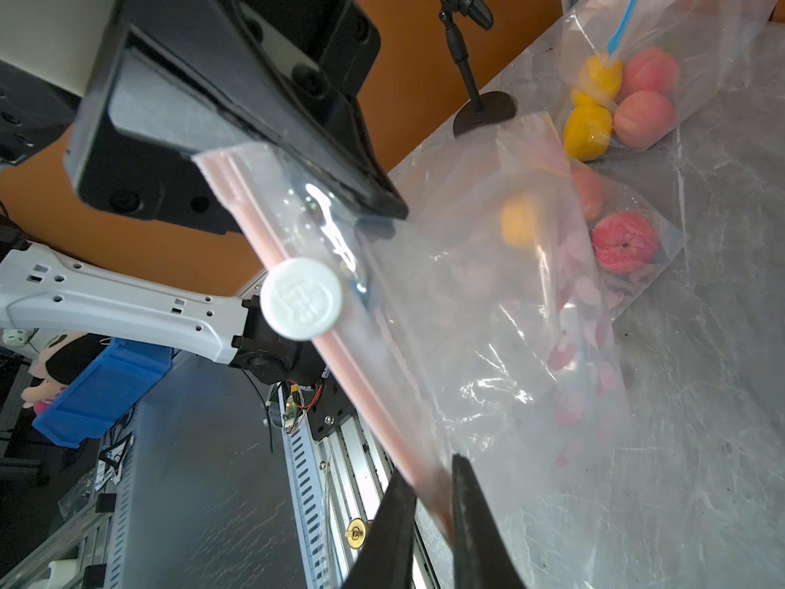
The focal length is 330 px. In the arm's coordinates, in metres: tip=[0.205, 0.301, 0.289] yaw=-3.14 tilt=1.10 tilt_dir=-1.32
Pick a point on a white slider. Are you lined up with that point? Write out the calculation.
White slider: at (302, 299)
Where the gripper would land if it went straight down: (434, 476)
Offset right in the image ~ 0.001 m
Offset up in the image ~ 0.023 m
Image right, in the arm's axes = (cos(yaw), sin(yaw)) = (cos(-3.14), sin(-3.14)) = (-1.000, -0.002)
Image up, in the arm's axes = (-sin(yaw), cos(yaw)) = (0.002, -1.000)
Move = offset right * image right + offset up * image up = 0.001 * (-1.000, -0.002) + 0.023 * (0.002, -1.000) = (-0.001, -0.023) m
New position = tip + move = (0.205, 0.301) + (-0.001, -0.023) = (0.204, 0.278) m
Length of the move = sqrt((-0.001)**2 + (-0.023)**2) = 0.023 m
Lined up (within 0.02 m)? 0.023 >= 0.02, so no
